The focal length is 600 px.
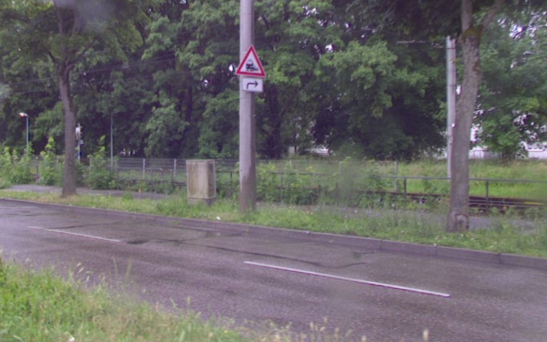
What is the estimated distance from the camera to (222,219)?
548 inches

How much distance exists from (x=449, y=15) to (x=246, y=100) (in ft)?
71.1

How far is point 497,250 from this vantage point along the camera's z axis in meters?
10.3

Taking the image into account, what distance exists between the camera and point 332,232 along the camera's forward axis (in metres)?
12.0

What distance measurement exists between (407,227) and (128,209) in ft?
24.3

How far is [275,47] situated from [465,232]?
23700 millimetres

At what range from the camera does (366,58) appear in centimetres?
2978

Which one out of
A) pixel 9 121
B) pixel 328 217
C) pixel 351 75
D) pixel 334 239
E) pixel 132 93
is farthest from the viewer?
pixel 9 121

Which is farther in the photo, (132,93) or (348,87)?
(132,93)

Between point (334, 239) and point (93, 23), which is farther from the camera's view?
point (93, 23)

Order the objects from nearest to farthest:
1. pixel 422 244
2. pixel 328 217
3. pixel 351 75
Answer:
1. pixel 422 244
2. pixel 328 217
3. pixel 351 75

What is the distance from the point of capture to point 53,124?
4445cm

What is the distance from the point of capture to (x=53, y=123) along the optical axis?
4461 cm

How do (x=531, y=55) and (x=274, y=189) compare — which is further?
(x=531, y=55)

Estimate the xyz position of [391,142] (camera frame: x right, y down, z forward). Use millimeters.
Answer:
(6182, -1486, 33154)

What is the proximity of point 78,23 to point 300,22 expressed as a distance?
16067 mm

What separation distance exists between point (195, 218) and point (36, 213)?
4891 mm

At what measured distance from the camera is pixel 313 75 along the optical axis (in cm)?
3432

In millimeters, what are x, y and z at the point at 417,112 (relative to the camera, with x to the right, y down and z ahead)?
(8810, -3600, 38668)

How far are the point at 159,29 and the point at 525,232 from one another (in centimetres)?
2854

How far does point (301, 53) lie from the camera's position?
3308 centimetres

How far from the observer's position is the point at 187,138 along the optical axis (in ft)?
131

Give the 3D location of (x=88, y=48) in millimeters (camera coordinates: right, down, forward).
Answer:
(-5838, -3772, 18141)
